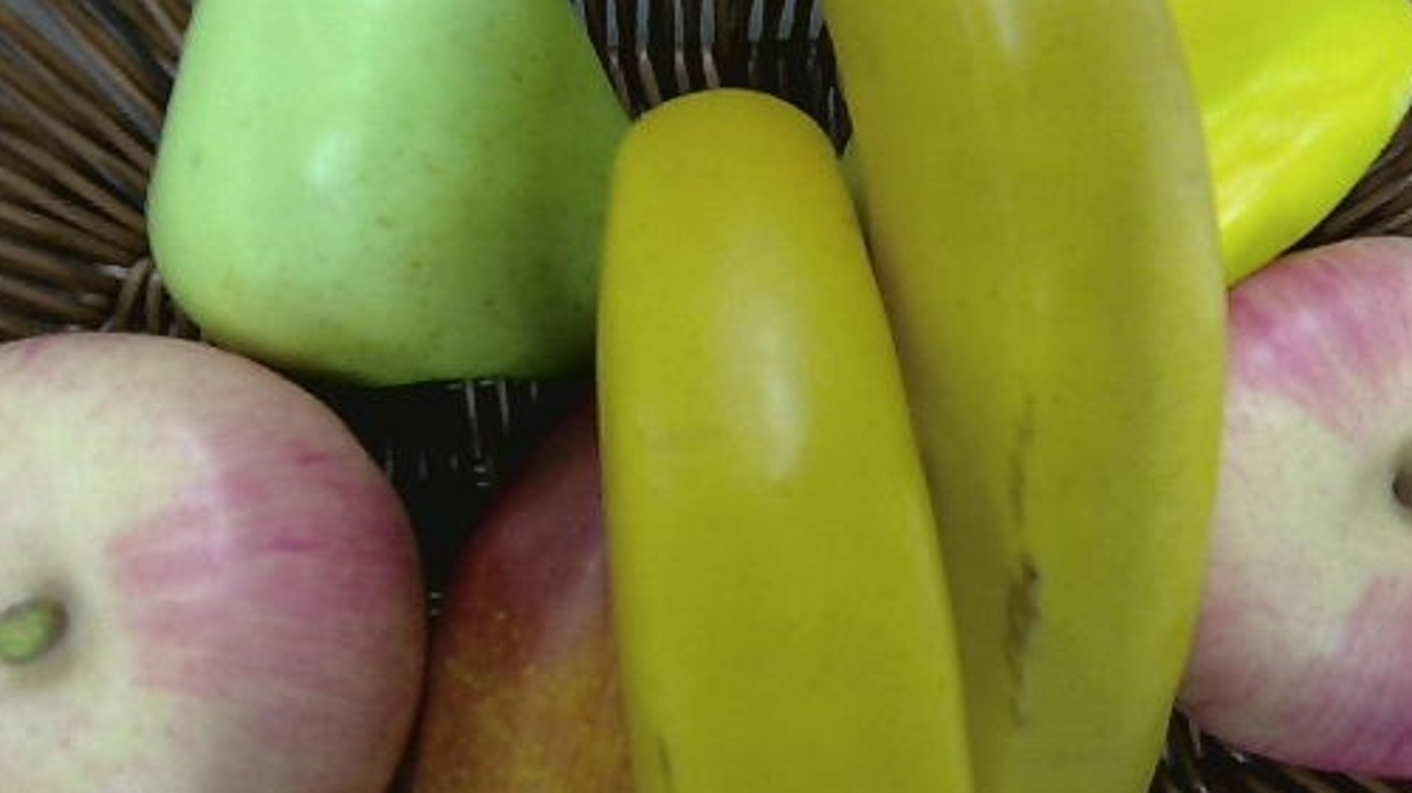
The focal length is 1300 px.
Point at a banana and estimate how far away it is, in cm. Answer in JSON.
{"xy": [1003, 35], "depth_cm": 14.5}
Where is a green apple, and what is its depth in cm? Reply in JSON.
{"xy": [388, 136], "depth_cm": 17.5}
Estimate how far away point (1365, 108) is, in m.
0.19
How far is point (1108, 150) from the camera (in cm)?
14.5
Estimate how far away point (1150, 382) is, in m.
0.15
